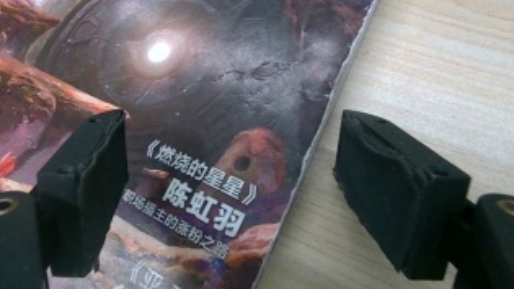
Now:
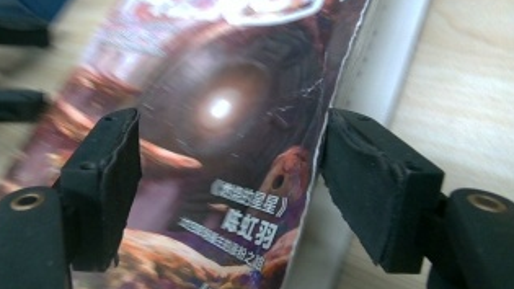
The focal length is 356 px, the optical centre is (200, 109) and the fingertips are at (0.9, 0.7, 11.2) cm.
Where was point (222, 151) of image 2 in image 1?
[159, 104]
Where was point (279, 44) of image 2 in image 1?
out of view
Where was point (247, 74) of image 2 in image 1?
[193, 15]
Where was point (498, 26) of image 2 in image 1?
out of view
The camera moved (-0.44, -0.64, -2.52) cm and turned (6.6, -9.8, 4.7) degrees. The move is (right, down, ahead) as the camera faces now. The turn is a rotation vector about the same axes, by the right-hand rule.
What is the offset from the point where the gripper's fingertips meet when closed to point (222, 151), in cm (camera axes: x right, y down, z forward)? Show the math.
Match in image 1: (159, 104)
Lens distortion: small
Corrected for the turn = (159, 104) rotated by (-6.6, 9.8, -4.7) degrees = (221, 146)
Shift in y = 146 - 151 = -5 px, too small to triangulate
Depth by eye ≈ 15.3 cm
Right of the camera = (x - centre x) × depth / focal length = (222 - 200) × 15.3 / 356 = 0.9 cm
Down from the camera = (y - centre y) × depth / focal length = (151 - 109) × 15.3 / 356 = 1.8 cm
Offset = (right, down, depth) - fingertips = (0.9, 1.8, 15.3) - (0.9, 0.7, 11.2) = (0.0, 1.1, 4.1) cm
Between the fingers? no
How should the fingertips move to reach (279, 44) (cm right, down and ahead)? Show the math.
Match in image 1: out of view, so can't triangulate
Depth by eye ≈ 16.9 cm
Right of the camera = (x - centre x) × depth / focal length = (279 - 200) × 16.9 / 356 = 3.8 cm
Down from the camera = (y - centre y) × depth / focal length = (44 - 109) × 16.9 / 356 = -3.1 cm
Offset = (right, down, depth) - fingertips = (3.8, -3.1, 16.9) - (0.9, 0.7, 11.2) = (2.9, -3.8, 5.7) cm
Between the fingers? no
